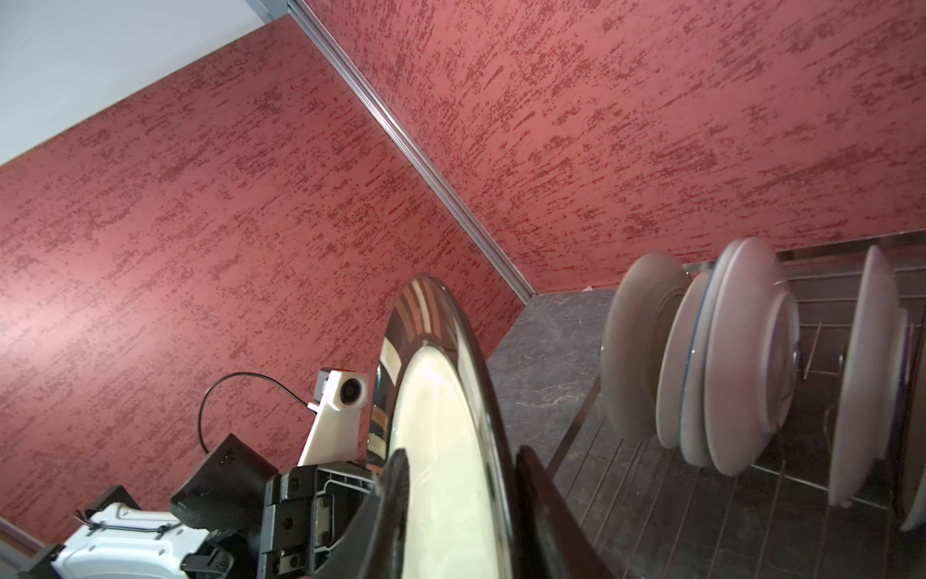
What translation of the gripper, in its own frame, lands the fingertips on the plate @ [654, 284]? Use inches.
right: 8.1, down: 2.6 and forward: 9.2
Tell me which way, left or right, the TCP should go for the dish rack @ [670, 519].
right
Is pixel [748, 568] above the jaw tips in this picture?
no
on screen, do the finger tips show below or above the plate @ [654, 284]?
below
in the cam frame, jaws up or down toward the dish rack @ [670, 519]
down
